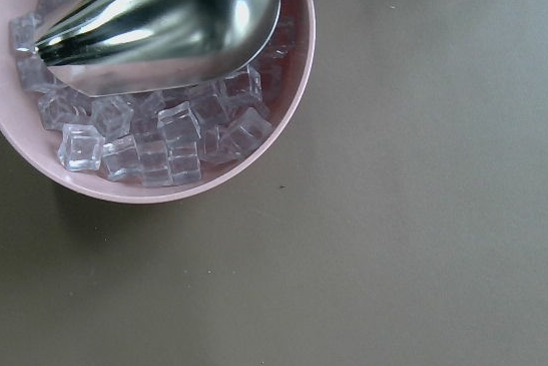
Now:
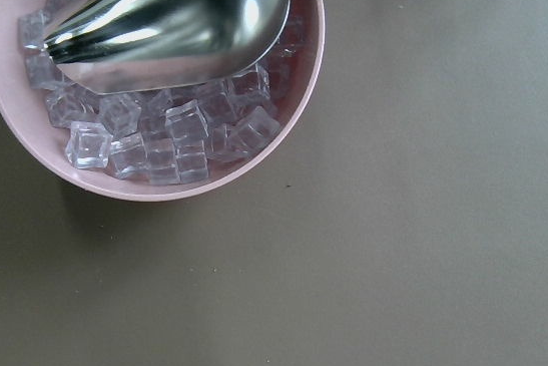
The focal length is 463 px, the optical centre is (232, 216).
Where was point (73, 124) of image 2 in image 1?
[65, 127]
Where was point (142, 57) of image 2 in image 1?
[134, 59]
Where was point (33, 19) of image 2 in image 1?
[24, 22]
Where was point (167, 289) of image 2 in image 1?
[162, 291]
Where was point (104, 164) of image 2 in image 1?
[97, 167]
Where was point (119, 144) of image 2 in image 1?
[112, 147]
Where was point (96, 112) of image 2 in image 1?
[89, 115]
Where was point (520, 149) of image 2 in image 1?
[512, 149]
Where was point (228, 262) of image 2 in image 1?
[223, 263]
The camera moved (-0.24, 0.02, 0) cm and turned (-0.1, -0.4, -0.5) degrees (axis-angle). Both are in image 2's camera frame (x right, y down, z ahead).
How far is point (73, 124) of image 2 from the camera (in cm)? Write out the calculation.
Match in image 1: (65, 127)
Lens distortion: small
Corrected for the turn = (65, 127) rotated by (0.1, 0.4, 0.5) degrees = (69, 125)
Parallax in x = 69 - 73 = -4 px, too small to triangulate
Depth ≈ 29.2 cm
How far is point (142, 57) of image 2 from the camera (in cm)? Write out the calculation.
Match in image 1: (134, 59)
Lens distortion: small
Corrected for the turn = (134, 59) rotated by (0.1, 0.4, 0.5) degrees = (139, 57)
Parallax in x = 139 - 142 = -3 px, too small to triangulate
Depth ≈ 26.7 cm
